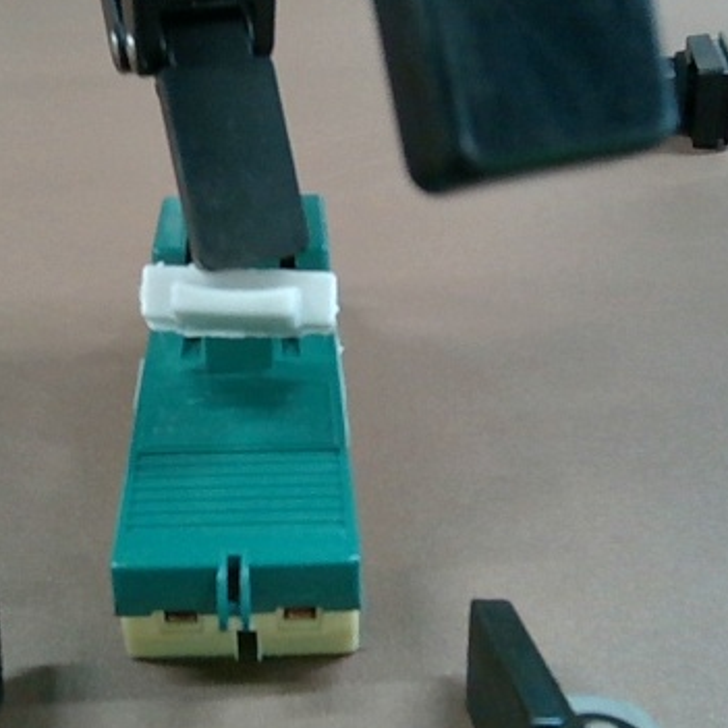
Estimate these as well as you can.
Measured left/right from the fingertips, the load switch near (235, 480) sits 0.001 m to the right.
Relative to the jaws and in their own frame, the white lever near (235, 299) is 0.001 m to the right, 0.071 m up and 0.001 m back.
In the gripper frame, the vertical correction needed to align with the load switch near (235, 480) is 0.038 m up.
